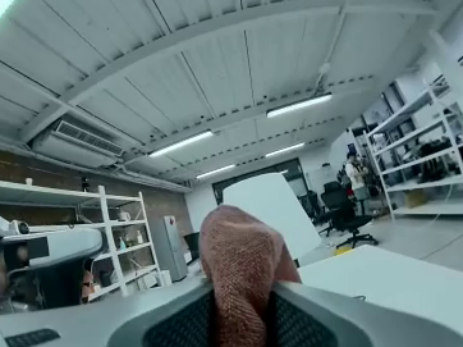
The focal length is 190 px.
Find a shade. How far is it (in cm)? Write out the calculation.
Pixel: (271, 205)
Edges: (242, 181), (320, 241)
Apparent size = sqrt((320 - 242)^2 + (241 - 181)^2) = 98 px
Actual size: about 20.7 cm
Distance = focal length * actual size / apparent size = 190 * 20.7 / 98 = 40.1 cm
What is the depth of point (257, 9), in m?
1.47
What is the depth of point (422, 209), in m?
2.58
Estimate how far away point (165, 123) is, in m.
3.16
